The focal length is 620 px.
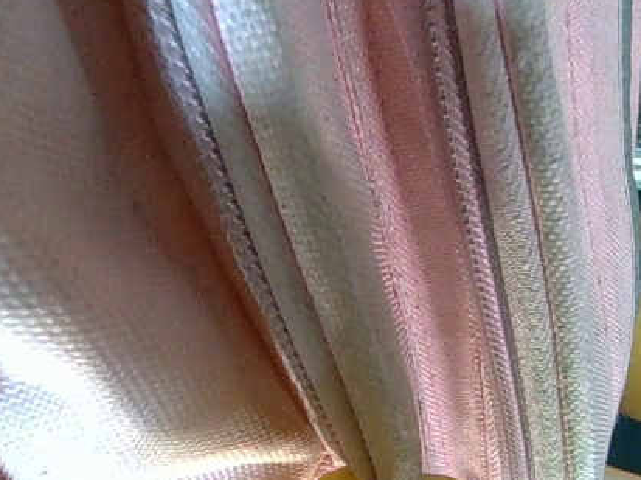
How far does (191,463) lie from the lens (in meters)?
0.086

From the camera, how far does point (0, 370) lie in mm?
75

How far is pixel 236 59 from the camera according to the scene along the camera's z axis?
2.73 inches

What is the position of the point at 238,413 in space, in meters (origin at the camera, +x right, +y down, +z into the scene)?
(-0.011, 0.025, 0.087)

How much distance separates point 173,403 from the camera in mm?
82

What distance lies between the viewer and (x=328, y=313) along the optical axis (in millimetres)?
77

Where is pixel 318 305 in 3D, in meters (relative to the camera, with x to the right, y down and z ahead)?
(0.000, 0.008, 0.077)

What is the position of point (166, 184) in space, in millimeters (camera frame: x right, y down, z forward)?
(-20, -7, 82)

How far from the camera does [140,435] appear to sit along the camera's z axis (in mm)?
81

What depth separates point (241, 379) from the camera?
87 millimetres

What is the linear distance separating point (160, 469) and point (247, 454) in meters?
0.012

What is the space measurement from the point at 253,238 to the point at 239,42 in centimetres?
2.2

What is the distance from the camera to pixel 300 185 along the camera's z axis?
0.242 ft

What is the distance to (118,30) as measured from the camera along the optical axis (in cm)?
7.4
